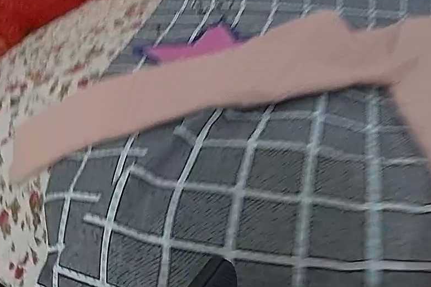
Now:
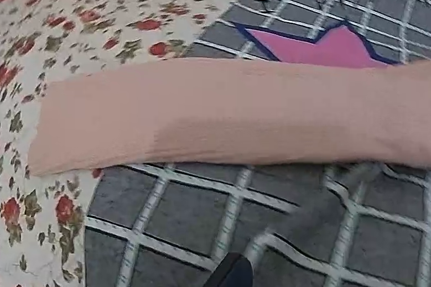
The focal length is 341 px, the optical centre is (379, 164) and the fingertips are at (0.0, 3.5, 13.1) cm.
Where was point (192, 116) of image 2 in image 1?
[101, 116]
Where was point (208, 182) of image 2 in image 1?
[109, 150]
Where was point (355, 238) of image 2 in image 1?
[196, 162]
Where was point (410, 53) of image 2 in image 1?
[270, 26]
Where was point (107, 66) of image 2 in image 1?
[51, 104]
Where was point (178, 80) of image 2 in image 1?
[93, 97]
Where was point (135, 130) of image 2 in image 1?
[70, 136]
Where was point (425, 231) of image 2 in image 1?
[246, 148]
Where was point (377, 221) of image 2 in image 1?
[211, 149]
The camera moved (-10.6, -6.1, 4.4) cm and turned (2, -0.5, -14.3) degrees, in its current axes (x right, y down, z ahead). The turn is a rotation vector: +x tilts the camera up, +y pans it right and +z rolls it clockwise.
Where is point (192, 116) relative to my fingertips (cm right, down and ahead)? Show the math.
Match in image 1: (101, 116)
Lens distortion: too large to triangulate
Estimated depth ≈ 17.1 cm
Right of the camera ≈ -10.6 cm
Down from the camera ≈ -2.7 cm
From the fingertips = (right, down, depth) - fingertips = (-10.6, -2.7, 17.1) - (0.0, 3.5, 13.1) = (-10.6, -6.2, 4.0) cm
If I closed now, would that point be between the fingertips? no
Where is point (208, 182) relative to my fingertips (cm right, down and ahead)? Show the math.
Match in image 1: (109, 150)
Lens distortion: too large to triangulate
Estimated depth ≈ 15.5 cm
Right of the camera ≈ -8.5 cm
Down from the camera ≈ 0.9 cm
From the fingertips = (right, down, depth) - fingertips = (-8.5, 0.9, 15.5) - (0.0, 3.5, 13.1) = (-8.5, -2.6, 2.4) cm
If I closed now, would that point be between the fingertips? no
